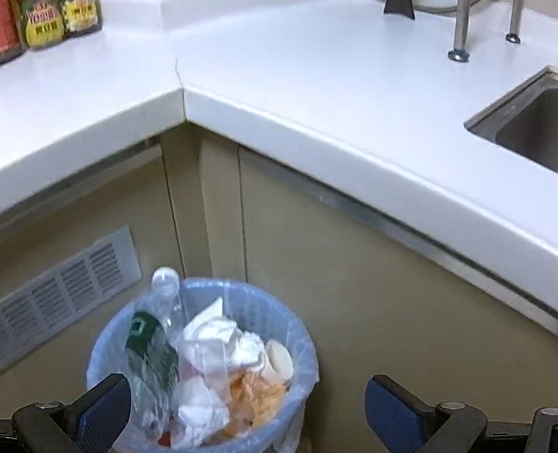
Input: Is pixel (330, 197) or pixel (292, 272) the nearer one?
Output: Pixel (330, 197).
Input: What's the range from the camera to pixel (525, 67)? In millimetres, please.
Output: About 561 millimetres.
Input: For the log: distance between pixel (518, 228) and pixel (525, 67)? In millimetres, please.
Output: About 421 millimetres.
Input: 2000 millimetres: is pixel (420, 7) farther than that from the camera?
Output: No.
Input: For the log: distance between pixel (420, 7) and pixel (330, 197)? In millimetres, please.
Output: About 601 millimetres.
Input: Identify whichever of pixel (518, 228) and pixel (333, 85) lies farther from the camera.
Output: Pixel (333, 85).
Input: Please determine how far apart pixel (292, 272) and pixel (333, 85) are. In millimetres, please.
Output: About 203 millimetres.
